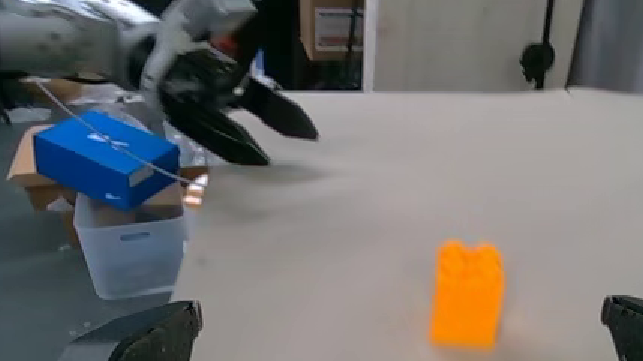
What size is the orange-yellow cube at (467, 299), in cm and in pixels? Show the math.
Physical size ≈ 4.5 cm
Edges: (463, 345), (472, 249)
Apparent size = sqrt((472 - 463)^2 + (345 - 249)^2) = 96 px
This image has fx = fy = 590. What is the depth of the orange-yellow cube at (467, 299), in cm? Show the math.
Distance = focal length * physical size / apparent size = 590 * 4.5 / 96 = 27.7 cm
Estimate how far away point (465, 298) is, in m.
0.269
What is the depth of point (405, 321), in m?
0.303
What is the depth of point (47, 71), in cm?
43.0
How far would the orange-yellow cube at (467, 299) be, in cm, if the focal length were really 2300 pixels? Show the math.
Distance = focal length * physical size / apparent size = 2300 * 4.5 / 96 = 107.8 cm
